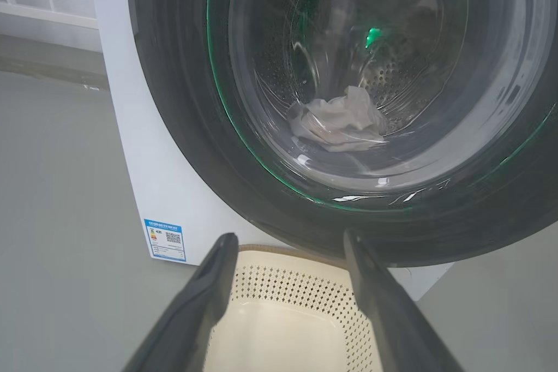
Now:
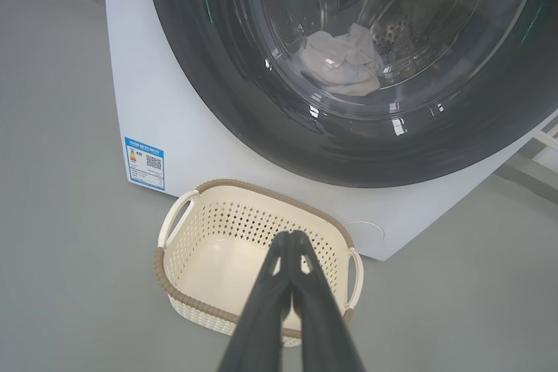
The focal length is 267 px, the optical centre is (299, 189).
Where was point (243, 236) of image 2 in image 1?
[267, 296]
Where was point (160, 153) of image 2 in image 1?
[178, 229]
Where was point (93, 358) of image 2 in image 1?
out of view
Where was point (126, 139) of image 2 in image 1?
[146, 220]
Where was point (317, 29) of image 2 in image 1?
[312, 91]
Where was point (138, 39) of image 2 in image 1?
[148, 134]
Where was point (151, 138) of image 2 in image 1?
[168, 217]
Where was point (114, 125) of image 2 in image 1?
[133, 201]
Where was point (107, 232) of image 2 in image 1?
[134, 312]
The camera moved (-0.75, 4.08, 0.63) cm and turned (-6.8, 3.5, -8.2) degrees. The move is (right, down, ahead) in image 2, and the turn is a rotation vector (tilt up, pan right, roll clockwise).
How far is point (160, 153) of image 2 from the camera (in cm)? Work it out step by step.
Same point in image 1: (178, 229)
Lens distortion: small
With the camera's turn undone = (178, 229) rotated by (6.8, -3.5, 8.2) degrees = (156, 179)
Disparity in y = 179 - 153 = 26 px
Pixels from centre = 179 - 189 = -10 px
Depth = (focal length · move down - pixels from centre · move ahead) / disparity = (267 · 4.08 - (-10) · 0.63) / 26 = (1089.36 - (-6.3)) / 26 = 1095.66 / 26 = 42.1 cm
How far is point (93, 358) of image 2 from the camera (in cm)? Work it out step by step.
Same point in image 1: out of view, so can't triangulate
Depth by eye ≈ 32.5 cm
